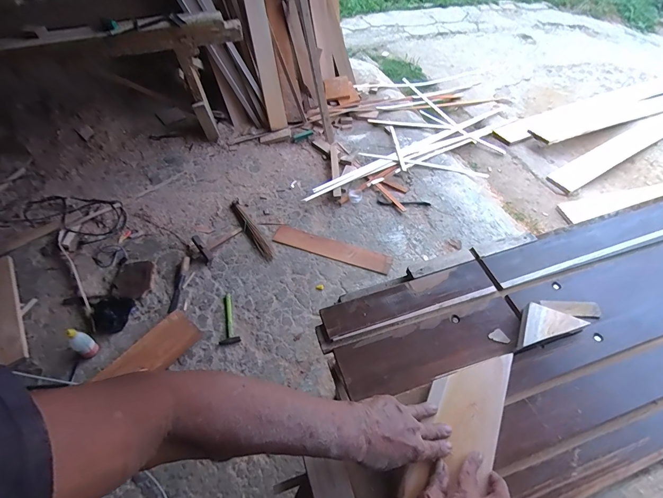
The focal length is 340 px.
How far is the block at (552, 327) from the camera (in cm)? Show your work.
Opposite edges: (516, 347), (590, 323)
Physical span ≈ 13.8 cm
Span in pixels = √((590 - 516)² + (347 - 323)²) = 78 px
Distance = focal length · physical span / span in pixels = 340 · 13.8 / 78 = 60.2 cm
